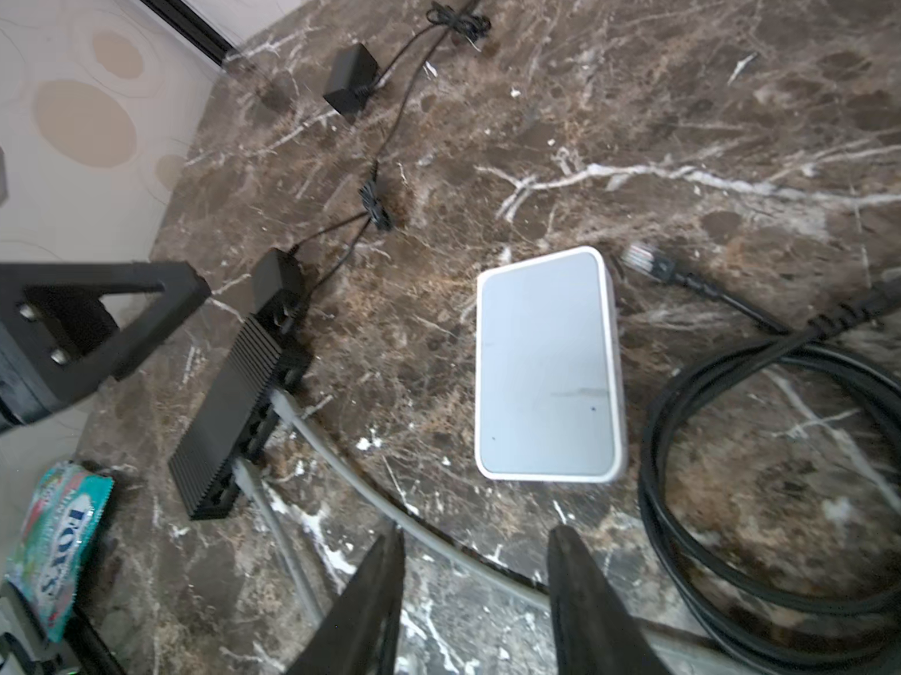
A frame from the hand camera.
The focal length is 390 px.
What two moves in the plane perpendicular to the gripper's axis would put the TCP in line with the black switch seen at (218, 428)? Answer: left: 19.9 cm, down: 11.4 cm
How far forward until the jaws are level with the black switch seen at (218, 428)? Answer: 17.7 cm
